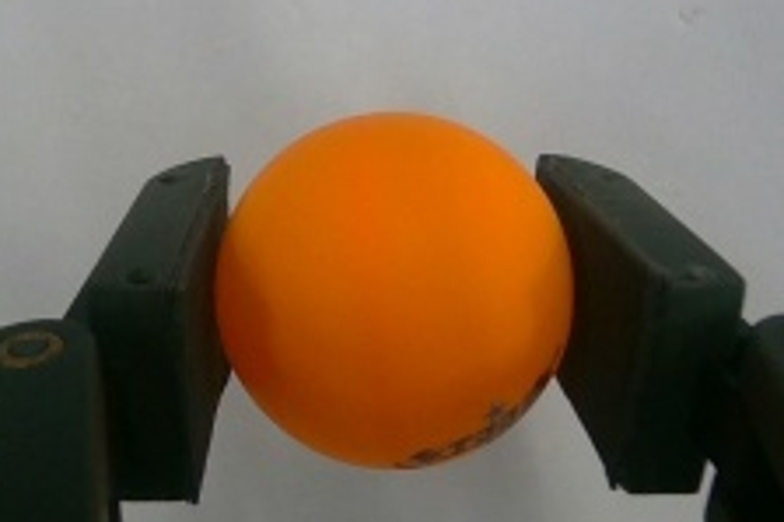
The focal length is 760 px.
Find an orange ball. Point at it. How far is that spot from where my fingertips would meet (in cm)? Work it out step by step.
Where the fingertips would meet: at (387, 292), depth: about 11.2 cm
Orange ball: at (393, 268), depth: about 8.2 cm
Forward = object depth - fingertip depth = 8.2 - 11.2 = -3.0 cm
Right of the fingertips: about -0.2 cm
Down from the fingertips: about -0.5 cm
Total distance = sqrt(forward^2 + right^2 + down^2) = sqrt((-3.0)^2 + (-0.2)^2 + (-0.5)^2) = 3.0 cm
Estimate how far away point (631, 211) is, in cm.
8.9
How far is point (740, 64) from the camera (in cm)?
14.2
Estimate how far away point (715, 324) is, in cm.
7.5
